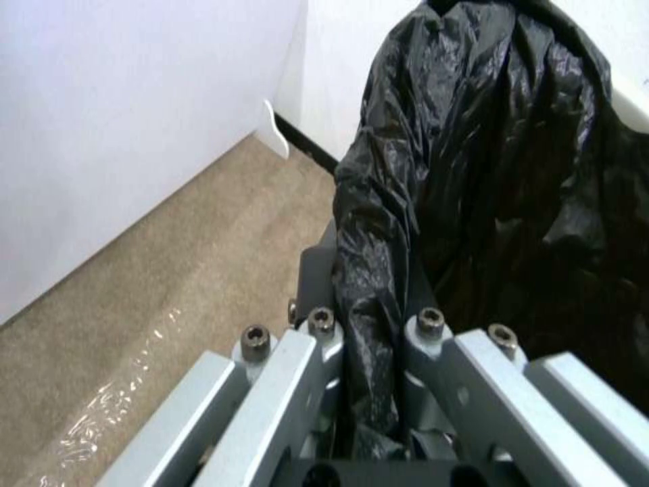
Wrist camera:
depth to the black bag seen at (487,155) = 18.2 centimeters.
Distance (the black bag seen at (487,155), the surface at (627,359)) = 12.0 centimeters.
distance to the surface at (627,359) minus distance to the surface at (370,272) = 8.5 centimeters.
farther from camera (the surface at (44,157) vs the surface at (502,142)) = The surface at (44,157).
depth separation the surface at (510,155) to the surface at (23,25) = 15.8 centimeters.
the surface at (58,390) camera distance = 45.8 centimeters.
